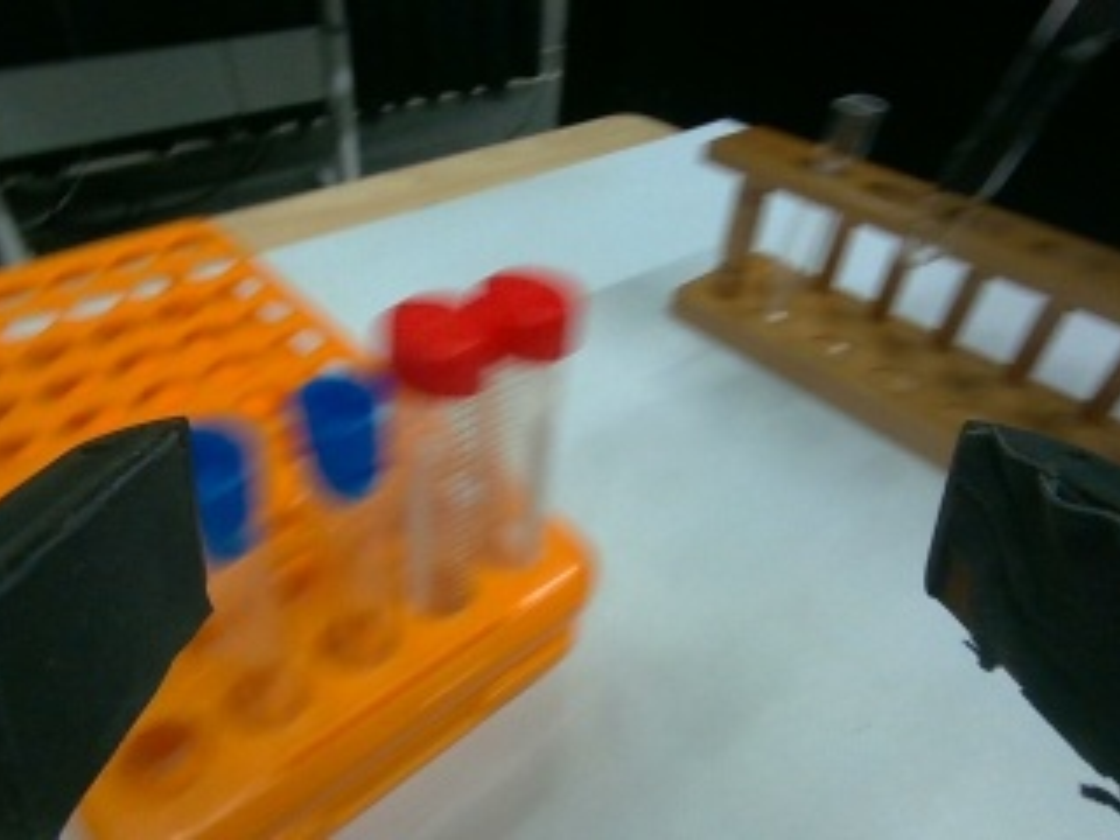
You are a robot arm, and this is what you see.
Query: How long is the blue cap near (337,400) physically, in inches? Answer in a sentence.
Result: The longest measurement of the blue cap near (337,400) is around 0.8 inches.
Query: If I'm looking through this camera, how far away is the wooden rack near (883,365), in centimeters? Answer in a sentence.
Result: The estimated depth of the wooden rack near (883,365) from the camera is 31.7 centimeters.
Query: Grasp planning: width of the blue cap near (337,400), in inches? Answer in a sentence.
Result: The real width of the blue cap near (337,400) is roughly 0.4 inches.
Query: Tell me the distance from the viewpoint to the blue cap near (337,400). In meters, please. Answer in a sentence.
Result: The camera sees the blue cap near (337,400) at a depth of 0.128 meters.
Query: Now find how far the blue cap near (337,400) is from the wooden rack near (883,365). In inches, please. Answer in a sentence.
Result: Measured in 3D, the distance from the wooden rack near (883,365) to the blue cap near (337,400) is 10.6 inches.
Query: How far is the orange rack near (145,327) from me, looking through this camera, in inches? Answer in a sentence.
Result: The distance between the lens and the orange rack near (145,327) is 10.4 inches.
